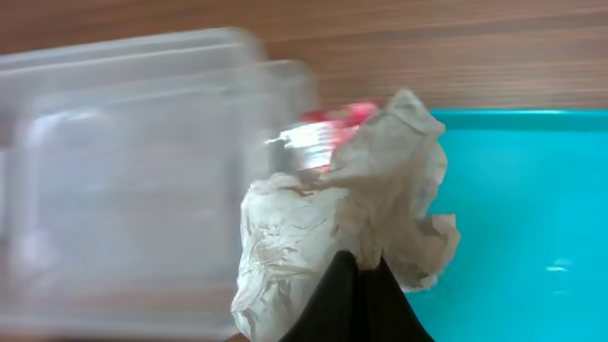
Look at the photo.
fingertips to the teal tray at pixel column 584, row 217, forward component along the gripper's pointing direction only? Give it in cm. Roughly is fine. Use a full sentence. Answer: The axial distance from the jaws to the teal tray at pixel column 584, row 217 is 14 cm.
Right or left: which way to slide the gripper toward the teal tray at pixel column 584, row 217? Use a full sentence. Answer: To grasp the teal tray at pixel column 584, row 217, the jaws have to slide right.
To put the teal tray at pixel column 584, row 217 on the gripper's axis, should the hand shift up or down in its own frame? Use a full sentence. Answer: In the gripper frame, the vertical direction toward the teal tray at pixel column 584, row 217 is down.
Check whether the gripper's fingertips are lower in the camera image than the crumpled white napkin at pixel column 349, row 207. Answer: Yes.
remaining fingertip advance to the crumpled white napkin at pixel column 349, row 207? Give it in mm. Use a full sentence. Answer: Measured along the approach axis, the fingertips are short of the crumpled white napkin at pixel column 349, row 207 by 25 mm.
